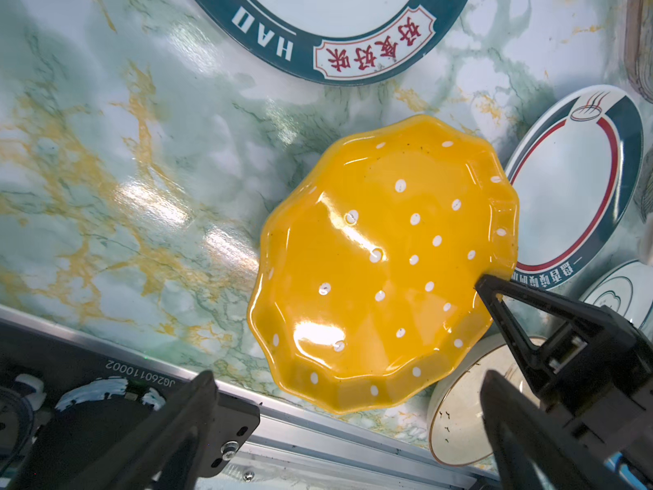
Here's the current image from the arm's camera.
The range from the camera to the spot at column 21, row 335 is 6.7 in.
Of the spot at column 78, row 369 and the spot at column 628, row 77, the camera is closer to the spot at column 78, row 369.
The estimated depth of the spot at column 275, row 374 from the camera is 7.1 in.
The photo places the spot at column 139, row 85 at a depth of 5.7 in.
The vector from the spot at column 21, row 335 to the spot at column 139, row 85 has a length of 5.9 in.
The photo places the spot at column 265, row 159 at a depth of 6.8 in.
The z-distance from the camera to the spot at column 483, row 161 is 6.7 in.
